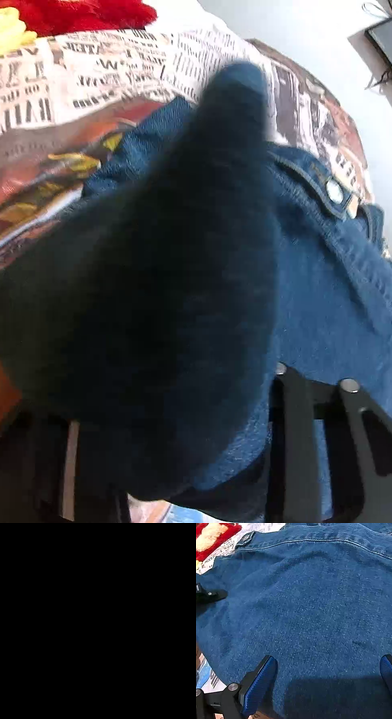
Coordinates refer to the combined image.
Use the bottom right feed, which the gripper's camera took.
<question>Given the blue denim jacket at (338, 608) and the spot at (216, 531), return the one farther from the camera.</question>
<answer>the spot at (216, 531)</answer>
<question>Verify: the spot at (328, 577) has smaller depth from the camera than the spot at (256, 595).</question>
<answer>yep</answer>
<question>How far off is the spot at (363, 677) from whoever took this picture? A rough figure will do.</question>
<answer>10cm</answer>
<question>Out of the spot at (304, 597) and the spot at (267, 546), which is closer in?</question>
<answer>the spot at (304, 597)</answer>
